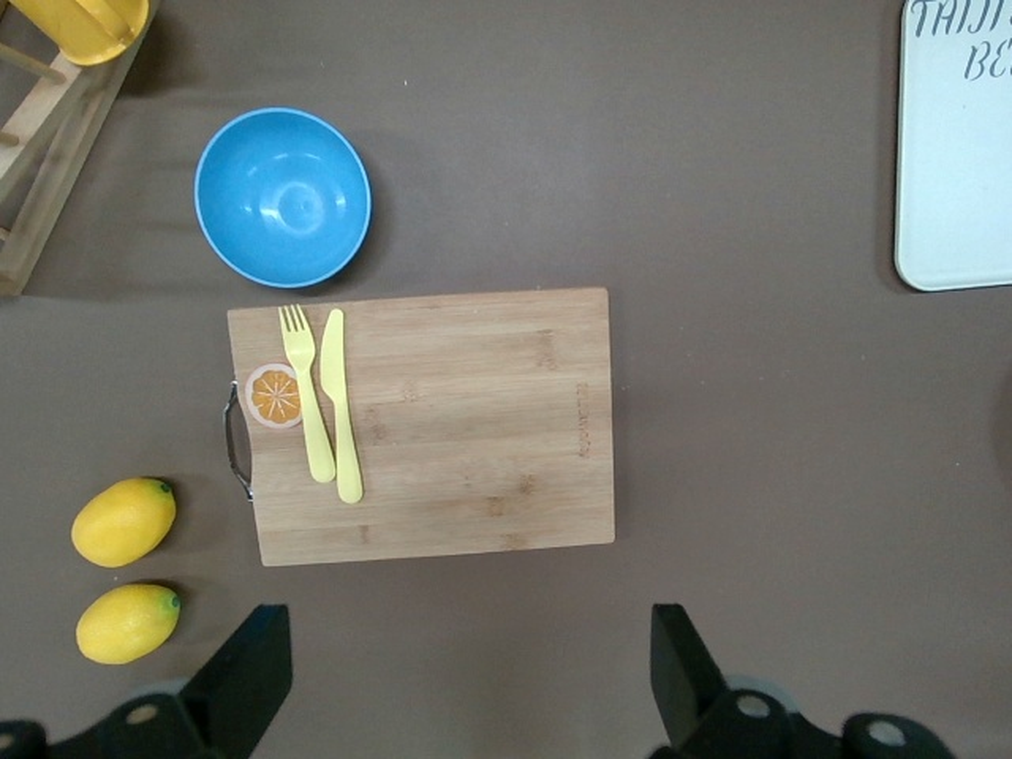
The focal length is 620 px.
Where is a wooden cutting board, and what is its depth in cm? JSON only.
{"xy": [479, 394], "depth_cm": 54.1}
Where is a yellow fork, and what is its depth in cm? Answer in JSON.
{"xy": [301, 347], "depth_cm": 52.5}
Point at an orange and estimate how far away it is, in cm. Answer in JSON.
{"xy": [272, 391], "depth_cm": 53.2}
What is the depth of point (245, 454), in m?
0.56
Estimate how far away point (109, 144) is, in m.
0.51
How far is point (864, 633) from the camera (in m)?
0.61
